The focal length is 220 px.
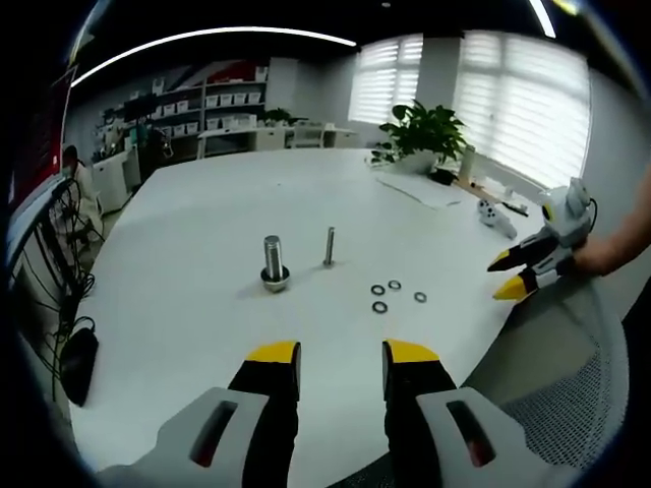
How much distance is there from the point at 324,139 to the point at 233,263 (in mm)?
3160

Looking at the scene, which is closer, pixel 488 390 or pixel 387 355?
pixel 387 355

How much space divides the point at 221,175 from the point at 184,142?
4361 millimetres

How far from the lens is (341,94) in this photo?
369.3 cm

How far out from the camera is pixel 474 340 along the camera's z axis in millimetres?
213

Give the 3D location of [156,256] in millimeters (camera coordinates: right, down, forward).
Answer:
(-302, 15, 264)

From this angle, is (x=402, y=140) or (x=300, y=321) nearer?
(x=300, y=321)

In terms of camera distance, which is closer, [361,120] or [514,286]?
[514,286]

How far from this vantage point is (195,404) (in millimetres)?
45

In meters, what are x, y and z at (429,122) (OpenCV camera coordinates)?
(0.411, -0.556, 0.779)

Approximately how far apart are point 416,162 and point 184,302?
0.957 m

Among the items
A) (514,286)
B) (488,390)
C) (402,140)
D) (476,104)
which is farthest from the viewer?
(476,104)

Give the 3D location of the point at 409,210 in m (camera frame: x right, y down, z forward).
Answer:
(0.180, -0.091, 0.514)

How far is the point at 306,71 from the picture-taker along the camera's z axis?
388.1cm

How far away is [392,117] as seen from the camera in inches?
112.59

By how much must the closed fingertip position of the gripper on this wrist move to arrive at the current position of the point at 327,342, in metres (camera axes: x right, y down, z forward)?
(-0.008, 0.046, 0.081)

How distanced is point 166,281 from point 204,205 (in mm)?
249

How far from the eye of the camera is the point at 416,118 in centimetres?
80.2

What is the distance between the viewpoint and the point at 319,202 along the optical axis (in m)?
0.486

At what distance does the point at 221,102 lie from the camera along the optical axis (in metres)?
3.492

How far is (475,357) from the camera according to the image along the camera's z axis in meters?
0.191

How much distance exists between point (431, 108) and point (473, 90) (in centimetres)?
65.2

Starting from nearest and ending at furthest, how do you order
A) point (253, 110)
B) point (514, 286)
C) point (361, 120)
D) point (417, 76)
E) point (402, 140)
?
point (514, 286)
point (402, 140)
point (417, 76)
point (361, 120)
point (253, 110)

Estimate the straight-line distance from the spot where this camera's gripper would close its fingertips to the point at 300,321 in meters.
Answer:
0.109

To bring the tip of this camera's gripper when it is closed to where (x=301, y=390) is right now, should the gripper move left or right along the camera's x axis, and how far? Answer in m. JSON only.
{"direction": "left", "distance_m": 0.029}

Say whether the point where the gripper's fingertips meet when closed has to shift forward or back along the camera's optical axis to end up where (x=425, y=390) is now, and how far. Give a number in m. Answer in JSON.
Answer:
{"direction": "back", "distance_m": 0.066}

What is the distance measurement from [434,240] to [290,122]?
10.744 ft
